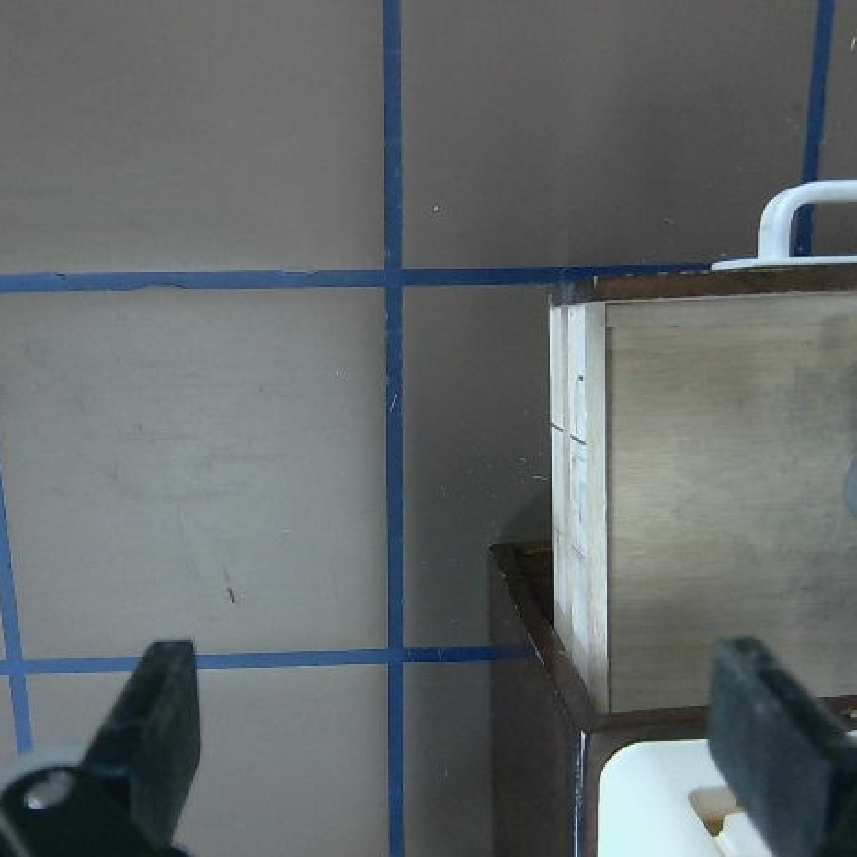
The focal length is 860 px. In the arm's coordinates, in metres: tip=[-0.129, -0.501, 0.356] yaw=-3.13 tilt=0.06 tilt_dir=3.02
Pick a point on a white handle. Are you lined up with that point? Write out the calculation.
White handle: pixel (778, 212)
Going straight down, the gripper lands at: (389, 377)
Gap right in the image: about 0.154 m
Gap up in the image: about 0.085 m
Image right, in the arm's axes = (cos(yaw), sin(yaw)) = (cos(-3.13), sin(-3.13)) = (-1.000, -0.012)
Image up, in the arm's axes = (-sin(yaw), cos(yaw)) = (0.012, -1.000)
Move = gap right * image right + gap up * image up = 0.154 * (-1.000, -0.012) + 0.085 * (0.012, -1.000) = (-0.153, -0.087) m
Target = tip + move = (-0.129, -0.501) + (-0.153, -0.087) = (-0.282, -0.588) m
Length of the move = sqrt((-0.153)^2 + (-0.087)^2) = 0.176 m
Lined up (within 0.02 m)? 0.176 >= 0.02, so no
